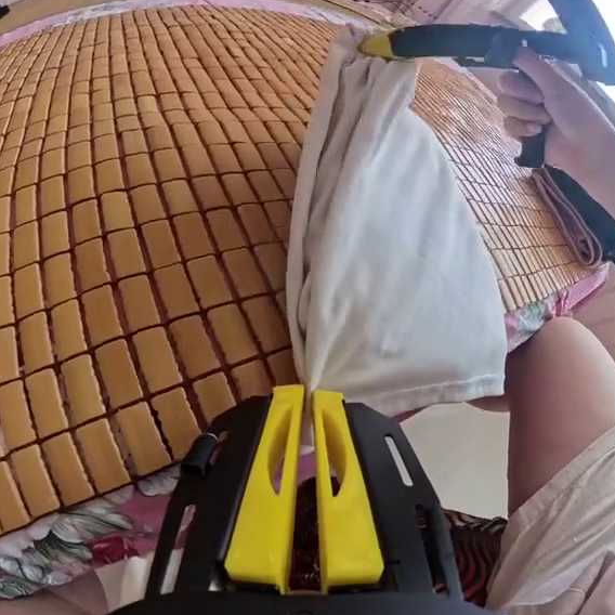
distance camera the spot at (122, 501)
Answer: 13.2 cm
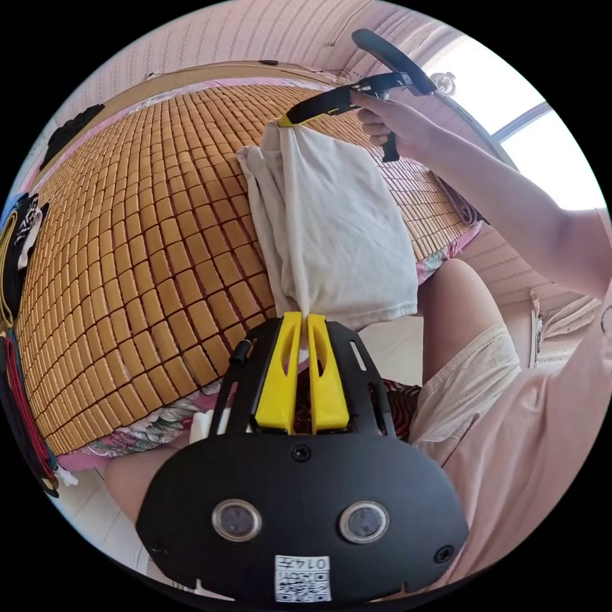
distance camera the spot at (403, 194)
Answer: 33.1 cm
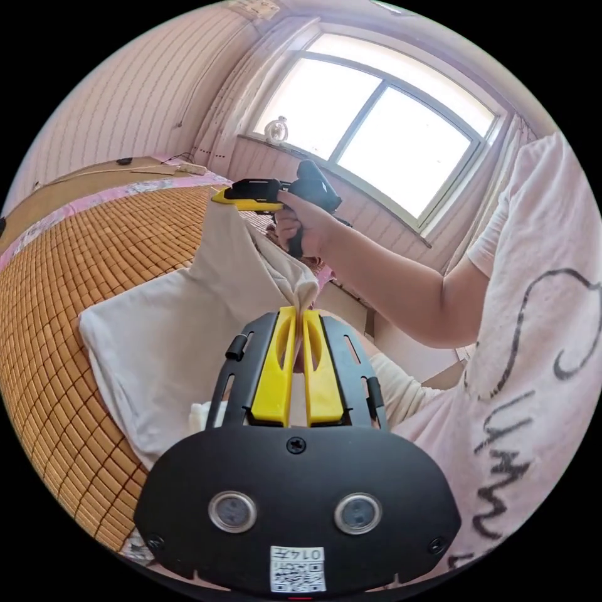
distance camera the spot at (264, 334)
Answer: 9.4 cm
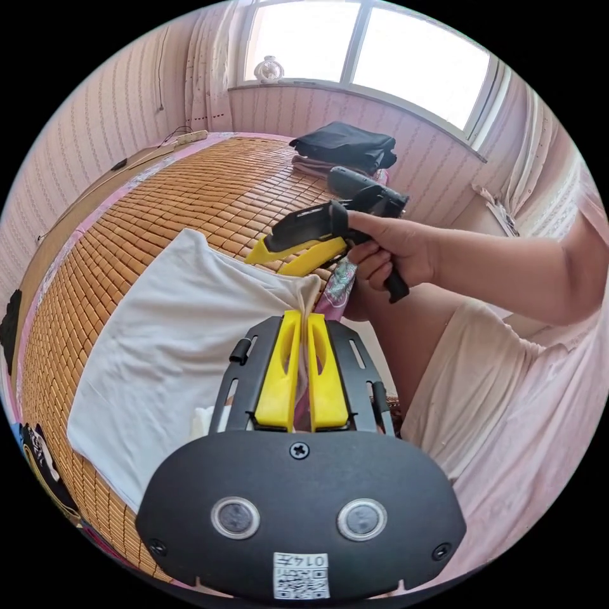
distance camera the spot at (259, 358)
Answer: 8.2 cm
